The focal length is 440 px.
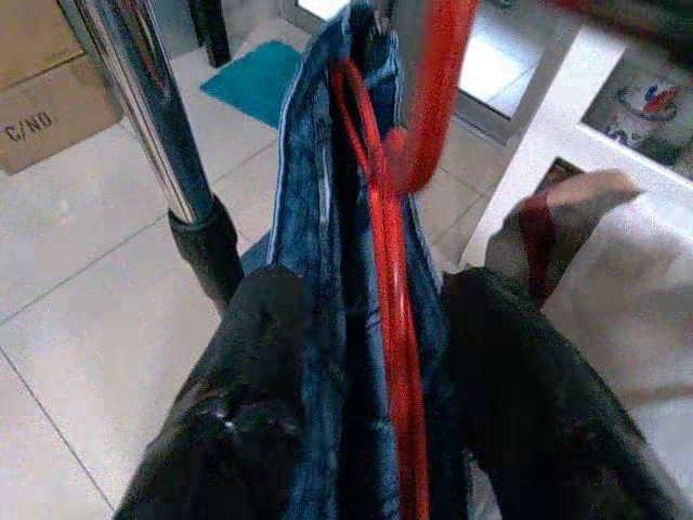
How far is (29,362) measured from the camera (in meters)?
0.876

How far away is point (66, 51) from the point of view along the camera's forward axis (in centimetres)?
97.9

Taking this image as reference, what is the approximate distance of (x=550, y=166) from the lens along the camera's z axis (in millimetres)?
706

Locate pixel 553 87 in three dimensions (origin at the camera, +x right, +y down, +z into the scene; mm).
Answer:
(301, -246, 641)

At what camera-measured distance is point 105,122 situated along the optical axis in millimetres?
1135

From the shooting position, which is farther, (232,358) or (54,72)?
(54,72)

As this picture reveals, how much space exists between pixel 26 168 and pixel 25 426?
2.056ft

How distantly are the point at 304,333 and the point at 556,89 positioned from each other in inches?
27.19

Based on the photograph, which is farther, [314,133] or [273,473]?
[314,133]

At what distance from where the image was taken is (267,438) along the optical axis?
6.2 cm

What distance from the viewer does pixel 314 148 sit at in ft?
0.536

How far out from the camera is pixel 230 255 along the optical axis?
258mm

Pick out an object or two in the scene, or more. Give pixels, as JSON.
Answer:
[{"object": "red hanger", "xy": [390, 249]}]

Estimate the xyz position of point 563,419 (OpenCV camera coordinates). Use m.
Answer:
(0.030, 0.023, 0.060)

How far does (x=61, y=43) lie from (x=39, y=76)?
88 mm

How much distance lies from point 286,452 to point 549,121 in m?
0.726

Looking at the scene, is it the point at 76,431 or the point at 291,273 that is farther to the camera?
the point at 76,431

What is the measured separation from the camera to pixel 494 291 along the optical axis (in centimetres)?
8.3
